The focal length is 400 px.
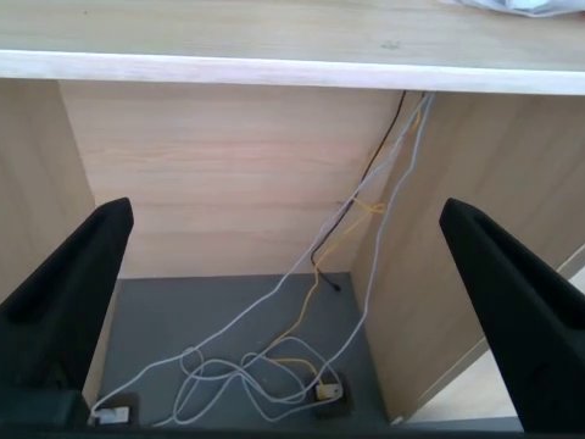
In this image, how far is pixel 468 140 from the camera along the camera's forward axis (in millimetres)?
727

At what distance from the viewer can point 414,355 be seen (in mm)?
919

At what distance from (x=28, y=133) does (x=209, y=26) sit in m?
0.476

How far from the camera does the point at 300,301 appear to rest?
3.952 feet

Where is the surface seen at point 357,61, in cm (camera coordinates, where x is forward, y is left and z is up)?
(28.6, -4.4, 10.9)

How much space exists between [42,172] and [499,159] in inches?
29.46

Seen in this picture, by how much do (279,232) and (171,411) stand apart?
534 mm

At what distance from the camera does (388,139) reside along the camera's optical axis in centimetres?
91.8

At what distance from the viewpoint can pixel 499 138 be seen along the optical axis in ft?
2.163

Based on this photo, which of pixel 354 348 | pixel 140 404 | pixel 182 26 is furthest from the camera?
pixel 354 348

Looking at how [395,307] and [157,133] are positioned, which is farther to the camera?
[395,307]

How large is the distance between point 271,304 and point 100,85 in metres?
0.740

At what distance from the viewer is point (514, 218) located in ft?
2.078

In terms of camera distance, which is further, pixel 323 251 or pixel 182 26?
pixel 323 251

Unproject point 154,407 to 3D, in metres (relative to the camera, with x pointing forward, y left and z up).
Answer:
(0.967, 0.348, -0.472)

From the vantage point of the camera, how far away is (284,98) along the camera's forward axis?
2.653ft

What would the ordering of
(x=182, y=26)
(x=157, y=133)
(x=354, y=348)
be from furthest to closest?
(x=354, y=348)
(x=157, y=133)
(x=182, y=26)

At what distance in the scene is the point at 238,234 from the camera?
3.597 ft

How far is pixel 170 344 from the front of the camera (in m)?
1.069

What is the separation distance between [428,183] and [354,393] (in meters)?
0.588

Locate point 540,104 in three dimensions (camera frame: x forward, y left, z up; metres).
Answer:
(0.587, -0.339, 0.158)

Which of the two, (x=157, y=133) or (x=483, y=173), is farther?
(x=157, y=133)

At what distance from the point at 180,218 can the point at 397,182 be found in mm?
541
